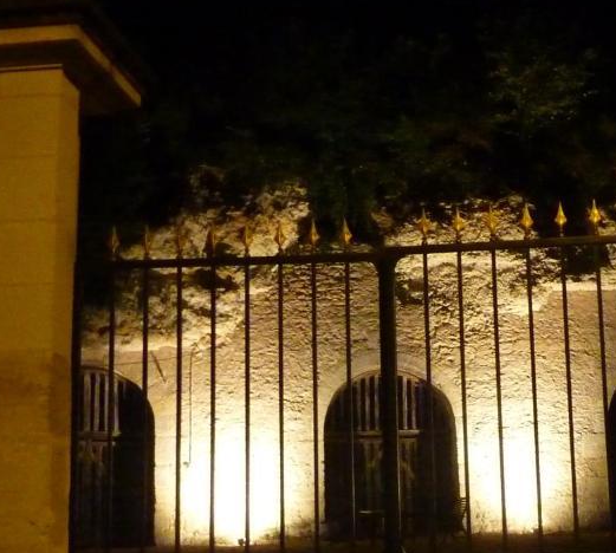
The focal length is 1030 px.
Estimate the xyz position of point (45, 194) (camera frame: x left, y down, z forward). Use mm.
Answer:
(1104, -340, 4547)

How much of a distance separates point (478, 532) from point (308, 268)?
3713 millimetres

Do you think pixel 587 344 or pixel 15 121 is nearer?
pixel 15 121

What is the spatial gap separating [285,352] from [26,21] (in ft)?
26.9

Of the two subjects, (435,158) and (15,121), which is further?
(435,158)

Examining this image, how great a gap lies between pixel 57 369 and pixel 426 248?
1637 mm

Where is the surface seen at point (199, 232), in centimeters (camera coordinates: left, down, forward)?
(135, -54, 1323)

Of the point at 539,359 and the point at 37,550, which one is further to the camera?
the point at 539,359

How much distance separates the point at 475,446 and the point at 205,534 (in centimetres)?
332

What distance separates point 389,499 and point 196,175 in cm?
907

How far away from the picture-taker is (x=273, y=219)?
1281cm

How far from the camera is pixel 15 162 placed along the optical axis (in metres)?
4.63

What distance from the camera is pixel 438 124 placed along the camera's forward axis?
1249cm

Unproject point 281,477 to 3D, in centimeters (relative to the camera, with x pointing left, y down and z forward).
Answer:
(11, 85, 433)

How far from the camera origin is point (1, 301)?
4.47 meters

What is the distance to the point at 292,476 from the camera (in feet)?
39.4

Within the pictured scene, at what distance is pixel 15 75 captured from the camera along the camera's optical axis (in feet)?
15.6

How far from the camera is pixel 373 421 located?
12.9m

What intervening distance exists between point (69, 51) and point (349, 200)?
7935mm

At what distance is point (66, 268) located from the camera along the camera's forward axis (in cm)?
459

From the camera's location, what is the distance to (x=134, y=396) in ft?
44.3
